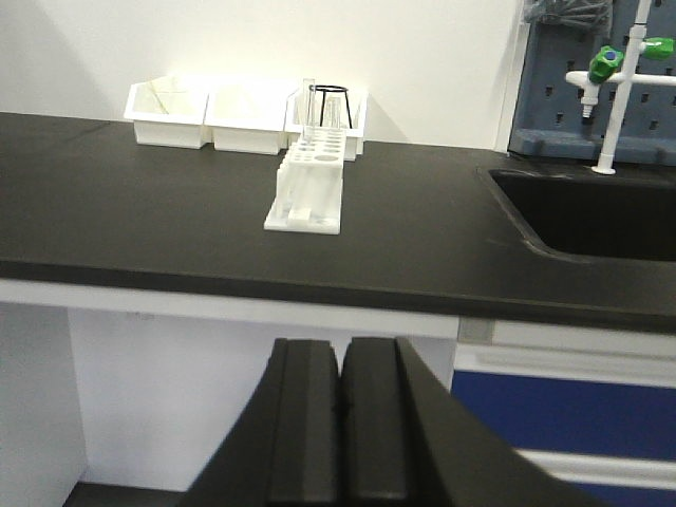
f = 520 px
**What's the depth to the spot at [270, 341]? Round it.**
1.03 m

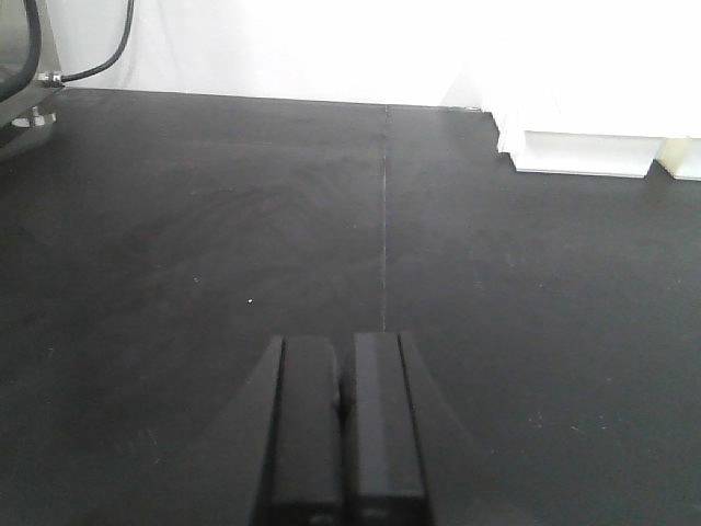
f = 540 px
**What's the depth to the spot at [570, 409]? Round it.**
0.31 m

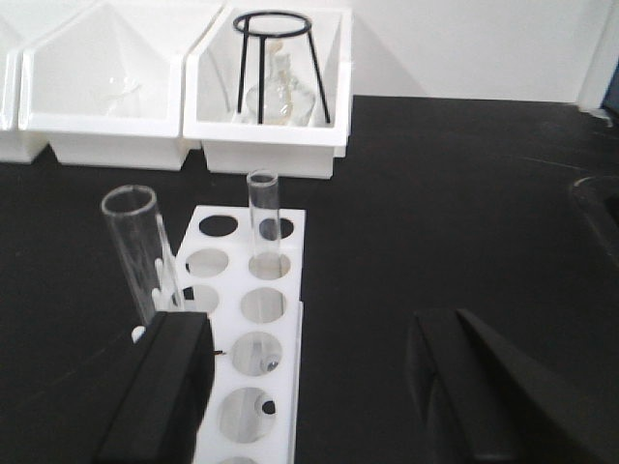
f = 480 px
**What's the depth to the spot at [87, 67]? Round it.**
0.55 m

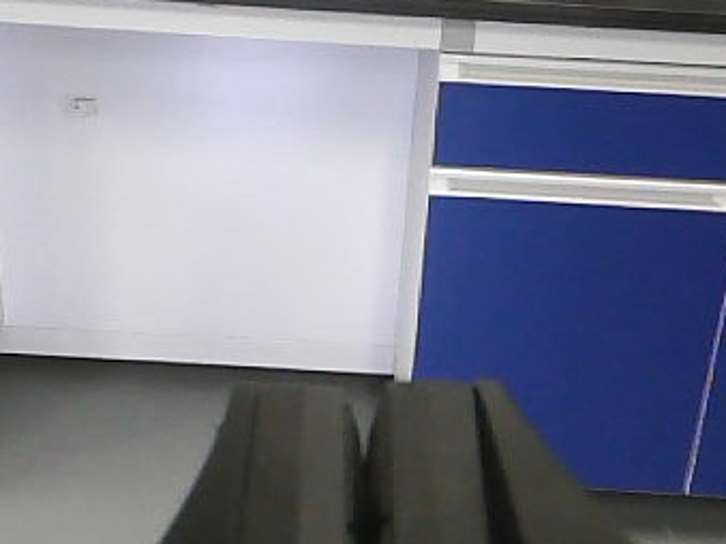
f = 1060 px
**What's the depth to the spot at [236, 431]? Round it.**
0.10 m

